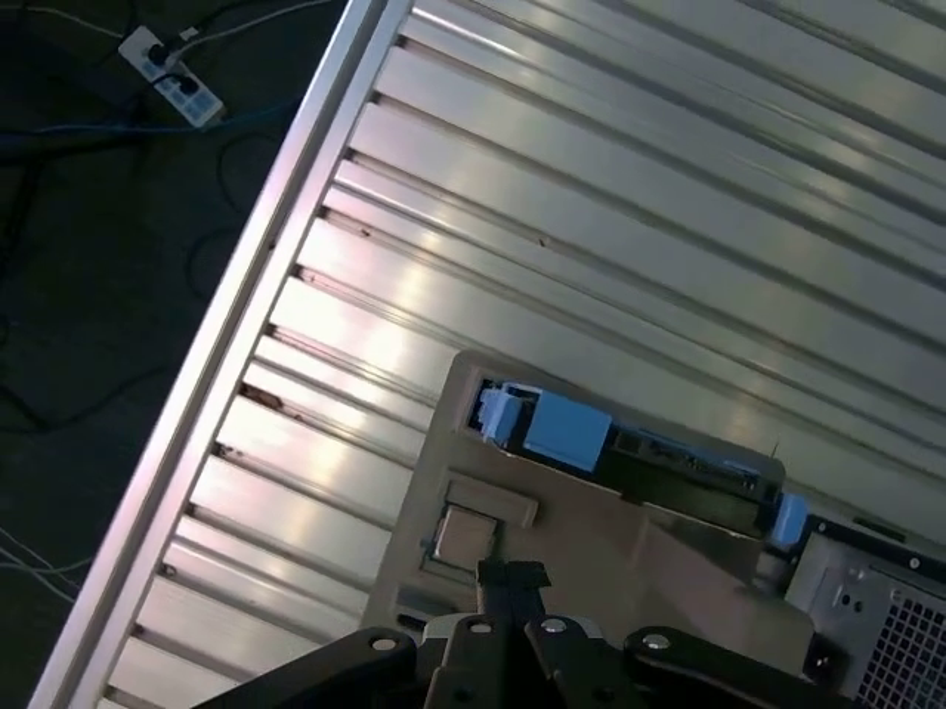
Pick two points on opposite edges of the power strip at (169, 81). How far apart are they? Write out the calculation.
Real size ≈ 7.4 cm
Endpoints: (159, 92), (185, 66)
Size in pixels = √((185 − 159)² + (92 − 66)²) = 37 px
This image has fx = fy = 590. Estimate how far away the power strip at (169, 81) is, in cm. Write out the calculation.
Depth = focal length × real size / size in pixels = 590 × 7.4 / 37 = 118.0 cm
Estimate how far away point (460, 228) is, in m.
0.366
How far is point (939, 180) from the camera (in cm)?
37.3
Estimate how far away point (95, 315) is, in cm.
117.4
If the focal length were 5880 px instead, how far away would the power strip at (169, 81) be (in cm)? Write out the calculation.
Depth = focal length × real size / size in pixels = 5880 × 7.4 / 37 = 1176.0 cm
